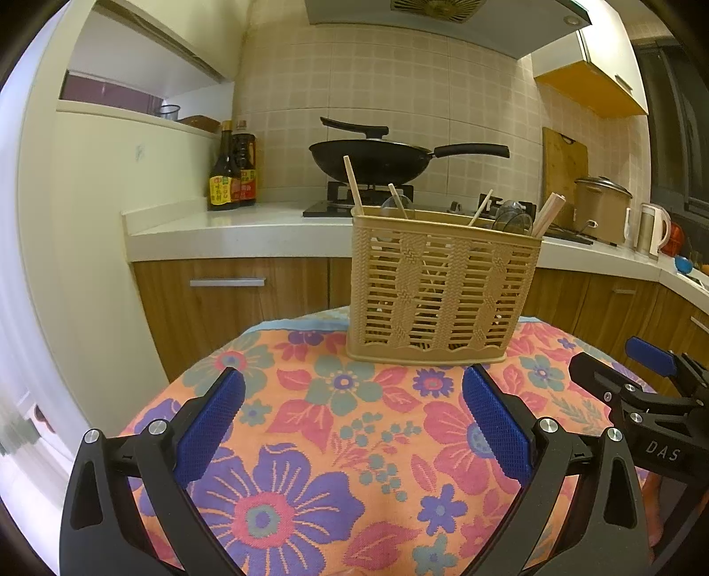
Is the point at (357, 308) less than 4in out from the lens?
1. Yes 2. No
2
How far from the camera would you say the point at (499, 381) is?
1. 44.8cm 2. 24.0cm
2
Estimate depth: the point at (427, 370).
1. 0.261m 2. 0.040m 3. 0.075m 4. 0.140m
1
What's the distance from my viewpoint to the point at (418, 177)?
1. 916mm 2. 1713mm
1
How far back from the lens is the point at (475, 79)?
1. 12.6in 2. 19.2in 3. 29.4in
3
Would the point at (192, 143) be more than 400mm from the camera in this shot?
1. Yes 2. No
1
